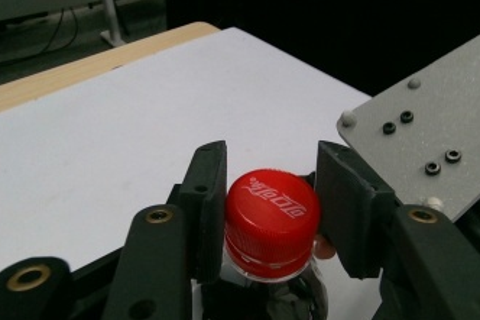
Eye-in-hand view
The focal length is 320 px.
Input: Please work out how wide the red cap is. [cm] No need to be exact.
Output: 3 centimetres
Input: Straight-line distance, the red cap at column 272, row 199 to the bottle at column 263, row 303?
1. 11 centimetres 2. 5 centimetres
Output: 2
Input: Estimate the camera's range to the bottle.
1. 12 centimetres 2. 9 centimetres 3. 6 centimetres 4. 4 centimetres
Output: 1
